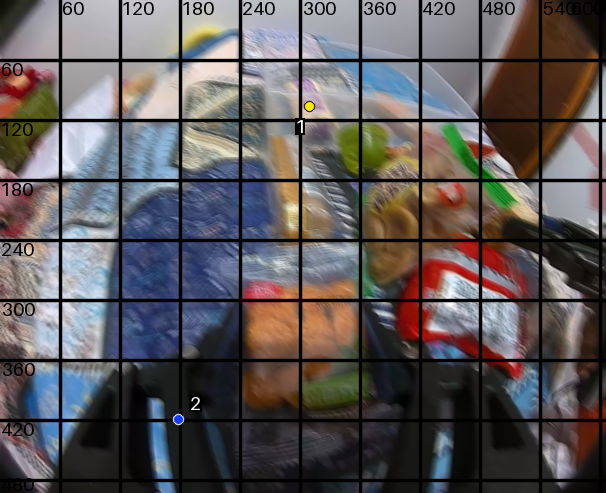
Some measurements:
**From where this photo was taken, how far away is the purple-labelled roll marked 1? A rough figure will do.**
Approx. 7 inches

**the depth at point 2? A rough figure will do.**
Approx. 2 inches

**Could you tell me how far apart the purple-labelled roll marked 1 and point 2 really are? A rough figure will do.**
Approx. 8 inches

